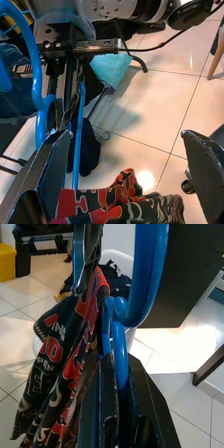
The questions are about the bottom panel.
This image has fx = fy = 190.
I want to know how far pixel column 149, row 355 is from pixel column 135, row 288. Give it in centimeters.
approximately 130.9cm
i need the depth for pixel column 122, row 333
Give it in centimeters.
approximately 8.2cm
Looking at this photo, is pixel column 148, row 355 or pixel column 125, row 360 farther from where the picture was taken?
pixel column 148, row 355
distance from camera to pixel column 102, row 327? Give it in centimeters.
approximately 13.3cm
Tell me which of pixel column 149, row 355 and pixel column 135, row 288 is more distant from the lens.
pixel column 149, row 355
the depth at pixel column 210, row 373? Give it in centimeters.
approximately 120.5cm
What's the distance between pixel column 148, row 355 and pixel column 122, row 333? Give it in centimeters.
approximately 128.8cm
